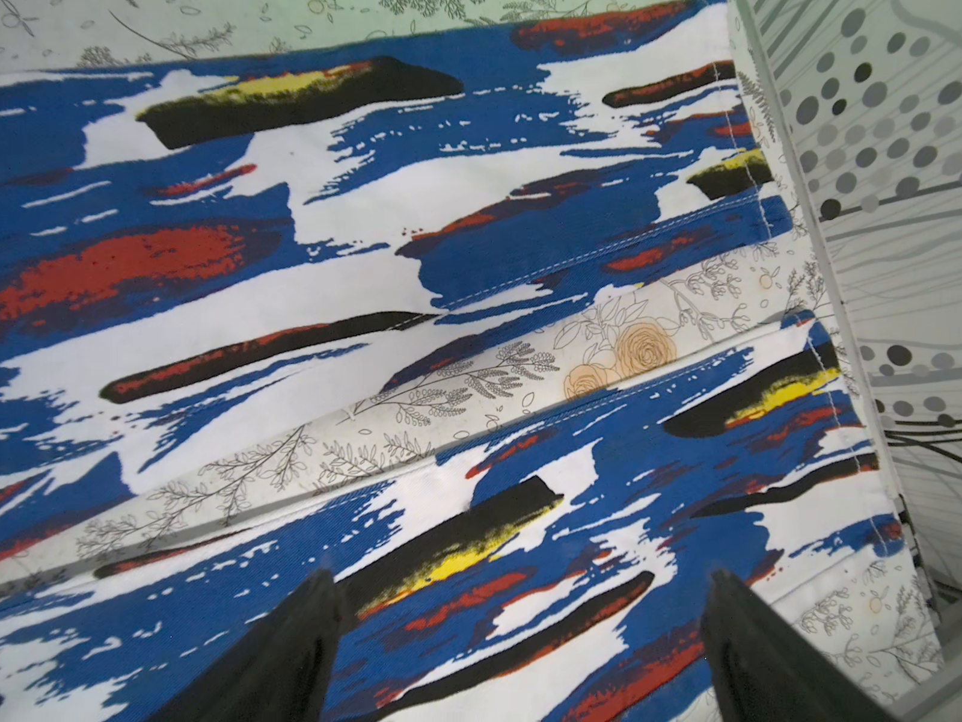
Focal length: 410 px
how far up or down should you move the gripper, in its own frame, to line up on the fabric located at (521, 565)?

3.7 in down

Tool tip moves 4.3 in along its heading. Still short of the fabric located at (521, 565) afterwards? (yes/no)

no

